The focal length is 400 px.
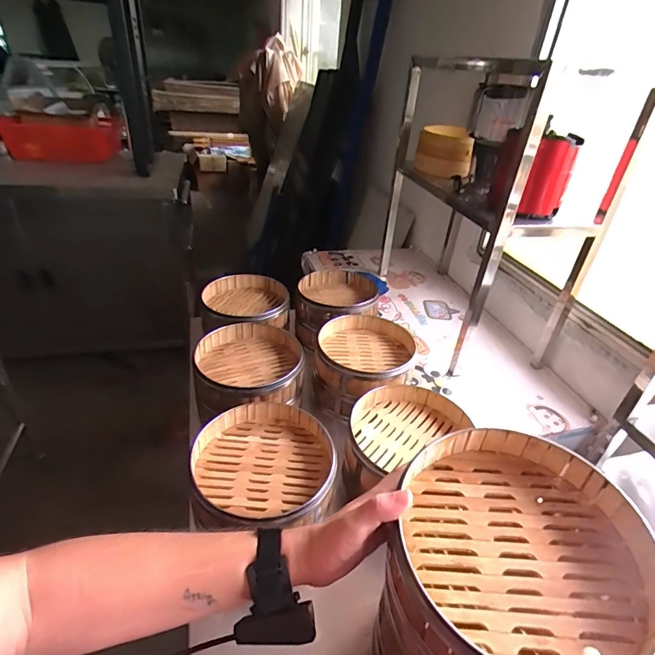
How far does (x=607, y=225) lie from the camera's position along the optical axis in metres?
1.05

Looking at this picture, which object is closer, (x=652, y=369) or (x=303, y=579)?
(x=303, y=579)

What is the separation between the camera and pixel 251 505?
564 mm

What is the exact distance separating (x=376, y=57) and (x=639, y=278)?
1.98 m

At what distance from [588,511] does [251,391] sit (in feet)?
1.69

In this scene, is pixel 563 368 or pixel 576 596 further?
pixel 563 368

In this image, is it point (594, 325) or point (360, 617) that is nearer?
point (360, 617)

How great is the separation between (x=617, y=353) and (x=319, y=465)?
38.18 inches

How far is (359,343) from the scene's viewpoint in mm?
922

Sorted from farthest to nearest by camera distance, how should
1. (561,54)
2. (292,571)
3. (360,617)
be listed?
(561,54), (360,617), (292,571)

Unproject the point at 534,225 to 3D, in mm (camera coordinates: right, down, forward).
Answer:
(526, -260, 1030)

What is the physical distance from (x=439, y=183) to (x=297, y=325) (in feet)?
2.17

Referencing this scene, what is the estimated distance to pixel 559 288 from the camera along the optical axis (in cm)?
119.8

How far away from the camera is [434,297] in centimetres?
165.8

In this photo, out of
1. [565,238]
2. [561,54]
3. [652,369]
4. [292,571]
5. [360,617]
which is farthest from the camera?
[561,54]

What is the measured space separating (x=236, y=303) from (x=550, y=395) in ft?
3.11

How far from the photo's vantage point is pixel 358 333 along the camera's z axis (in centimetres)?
95.3

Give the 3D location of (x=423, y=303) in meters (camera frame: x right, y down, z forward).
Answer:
(0.388, -0.095, 1.633)

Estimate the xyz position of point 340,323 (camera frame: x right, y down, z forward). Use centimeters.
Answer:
(2.9, -0.9, 93.1)

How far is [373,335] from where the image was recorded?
0.94m

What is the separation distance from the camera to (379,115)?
256.2 centimetres

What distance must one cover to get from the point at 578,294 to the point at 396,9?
1.89m

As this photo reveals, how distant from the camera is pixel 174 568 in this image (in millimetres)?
351
